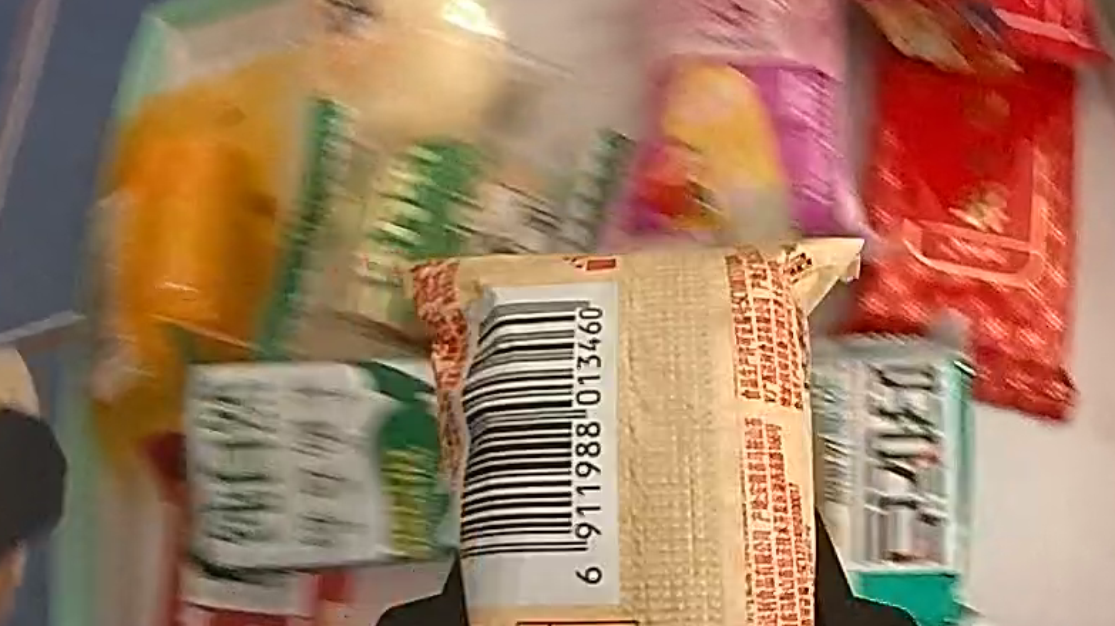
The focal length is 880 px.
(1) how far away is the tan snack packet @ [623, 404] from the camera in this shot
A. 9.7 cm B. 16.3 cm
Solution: A
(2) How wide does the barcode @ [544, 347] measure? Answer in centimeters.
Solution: 1.7 cm
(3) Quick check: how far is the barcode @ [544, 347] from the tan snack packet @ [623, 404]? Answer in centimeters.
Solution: 1.2 cm
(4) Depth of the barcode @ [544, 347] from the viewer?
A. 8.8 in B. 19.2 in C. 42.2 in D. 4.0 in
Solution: D
